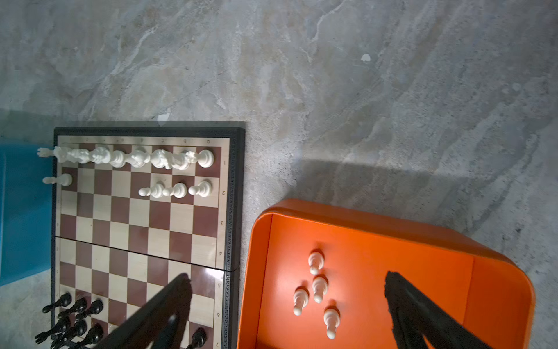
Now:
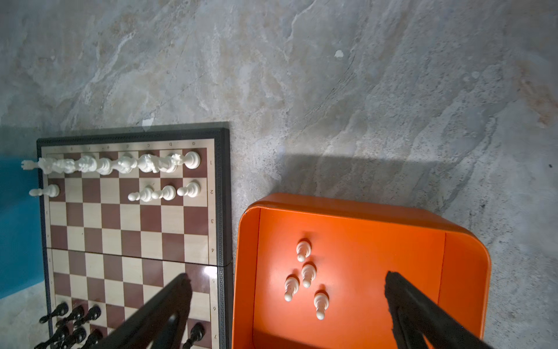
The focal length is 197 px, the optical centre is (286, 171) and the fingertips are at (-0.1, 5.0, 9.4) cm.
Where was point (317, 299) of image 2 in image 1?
[327, 316]
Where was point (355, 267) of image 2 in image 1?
[371, 285]
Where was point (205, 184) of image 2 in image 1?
[217, 184]
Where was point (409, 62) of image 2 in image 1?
[442, 69]
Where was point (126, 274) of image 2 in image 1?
[131, 270]
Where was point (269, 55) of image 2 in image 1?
[291, 55]
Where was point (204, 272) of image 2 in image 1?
[210, 275]
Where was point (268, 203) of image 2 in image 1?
[281, 209]
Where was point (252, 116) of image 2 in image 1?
[269, 117]
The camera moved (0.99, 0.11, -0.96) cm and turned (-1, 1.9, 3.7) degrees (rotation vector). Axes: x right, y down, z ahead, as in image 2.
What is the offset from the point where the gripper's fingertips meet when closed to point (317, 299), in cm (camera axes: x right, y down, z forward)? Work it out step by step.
Match in image 1: (327, 316)
Lens distortion: small
With the camera's turn undone = (327, 316) rotated by (1, -1.9, -3.7) degrees = (329, 307)
Shift in x = 329 - 317 = 12 px
Pixels from centre = 329 - 286 = 43 px
Depth = (focal length · move right - pixels from centre · move ahead) / shift = (197 · 0.99 - 43 · (-0.96)) / 12 = (195.03 - (-41.28)) / 12 = 236.31 / 12 = 19.7 cm
Right of the camera ≈ 3.1 cm
Down from the camera ≈ 12.0 cm
From the fingertips = (right, down, depth) - fingertips = (3.1, 12.0, 19.7) - (-0.1, 5.0, 9.4) = (3.2, 7.0, 10.3) cm
Between the fingers? no
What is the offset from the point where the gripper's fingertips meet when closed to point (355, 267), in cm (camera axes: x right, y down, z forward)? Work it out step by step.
Match in image 1: (371, 285)
Lens distortion: small
With the camera's turn undone = (371, 285) rotated by (1, -1.9, -3.7) degrees = (369, 274)
Shift in x = 369 - 355 = 14 px
Pixels from centre = 369 - 286 = 83 px
Depth = (focal length · move right - pixels from centre · move ahead) / shift = (197 · 0.99 - 83 · (-0.96)) / 14 = (195.03 - (-79.68)) / 14 = 274.71 / 14 = 19.6 cm
Right of the camera ≈ 6.9 cm
Down from the camera ≈ 8.9 cm
From the fingertips = (right, down, depth) - fingertips = (6.9, 8.9, 19.6) - (-0.1, 5.0, 9.4) = (7.0, 3.9, 10.2) cm
Between the fingers? no
